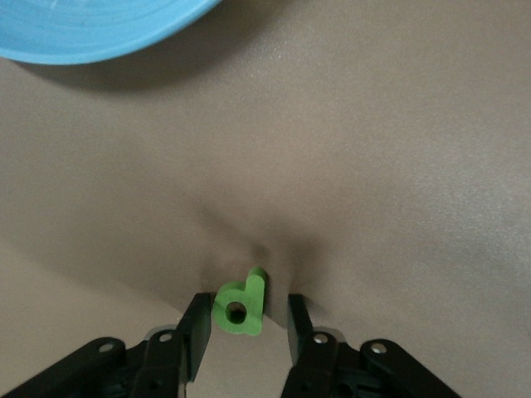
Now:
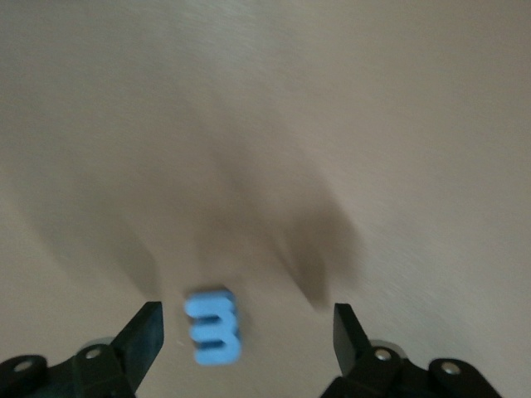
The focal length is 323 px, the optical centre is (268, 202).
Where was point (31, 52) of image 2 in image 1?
[303, 149]
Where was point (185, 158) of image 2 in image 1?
[509, 198]
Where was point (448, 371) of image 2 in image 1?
on the gripper
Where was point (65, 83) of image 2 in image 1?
[347, 167]
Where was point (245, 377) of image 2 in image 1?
out of view
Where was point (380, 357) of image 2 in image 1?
on the gripper
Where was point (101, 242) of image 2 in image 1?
[426, 315]
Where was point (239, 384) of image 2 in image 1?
out of view
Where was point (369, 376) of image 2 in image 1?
on the gripper
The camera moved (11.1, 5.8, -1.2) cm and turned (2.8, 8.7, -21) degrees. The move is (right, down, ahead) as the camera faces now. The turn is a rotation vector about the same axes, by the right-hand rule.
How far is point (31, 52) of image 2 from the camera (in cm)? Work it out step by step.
Same point in image 1: (303, 149)
Lens distortion: small
With the camera's turn undone = (303, 149) rotated by (-2.8, -8.7, 21) degrees = (268, 172)
Parallax in x = 268 - 31 = 237 px
Pixels from centre = 268 - 268 = 0 px
Depth = (focal length × move right - pixels from centre × move ahead) / parallax = (323 × 11.1 - 0 × (-1.2)) / 237 = (3585.3 - 0) / 237 = 3585.3 / 237 = 15.1 cm
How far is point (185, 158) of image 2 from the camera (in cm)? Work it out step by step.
Same point in image 1: (509, 198)
Lens distortion: small
With the camera's turn undone = (509, 198) rotated by (-2.8, -8.7, 21) degrees = (426, 284)
Parallax in x = 426 - 185 = 241 px
Pixels from centre = 426 - 268 = 158 px
Depth = (focal length × move right - pixels from centre × move ahead) / parallax = (323 × 11.1 - 158 × (-1.2)) / 241 = (3585.3 - (-189.6)) / 241 = 3774.9 / 241 = 15.7 cm
